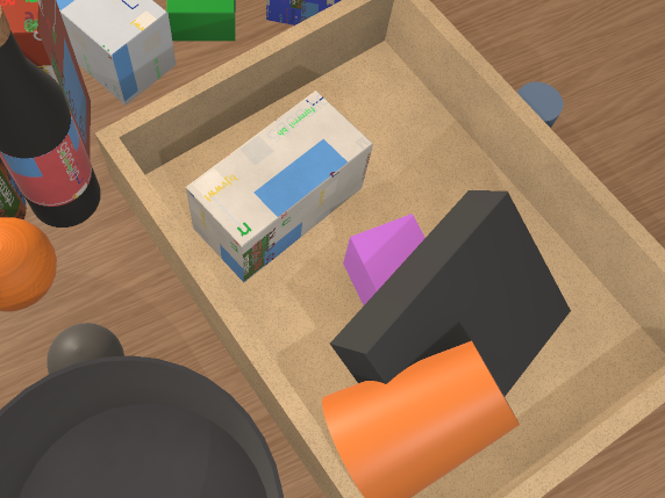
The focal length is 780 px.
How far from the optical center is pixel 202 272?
0.558 m

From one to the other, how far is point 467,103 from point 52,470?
449mm

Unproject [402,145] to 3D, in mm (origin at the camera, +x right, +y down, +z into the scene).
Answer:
(62, -91, 699)

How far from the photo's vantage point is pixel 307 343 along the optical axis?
61.8 centimetres

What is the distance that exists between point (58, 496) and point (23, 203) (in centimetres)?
23.9

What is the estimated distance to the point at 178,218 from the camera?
65.2 cm

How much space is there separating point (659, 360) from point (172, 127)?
0.431 m

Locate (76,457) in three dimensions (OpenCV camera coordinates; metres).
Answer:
(-0.190, 0.155, 0.565)

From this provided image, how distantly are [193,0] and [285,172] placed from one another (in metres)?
0.216

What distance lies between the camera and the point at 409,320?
51.9 cm

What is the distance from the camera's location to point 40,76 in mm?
508

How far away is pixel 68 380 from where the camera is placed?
0.493 m

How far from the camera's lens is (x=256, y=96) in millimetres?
678

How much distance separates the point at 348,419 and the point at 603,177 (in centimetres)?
35.2

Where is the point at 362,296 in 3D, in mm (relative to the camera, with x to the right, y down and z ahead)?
(23, 38, 629)

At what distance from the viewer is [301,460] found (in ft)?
1.901

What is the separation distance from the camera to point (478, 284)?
0.555 metres
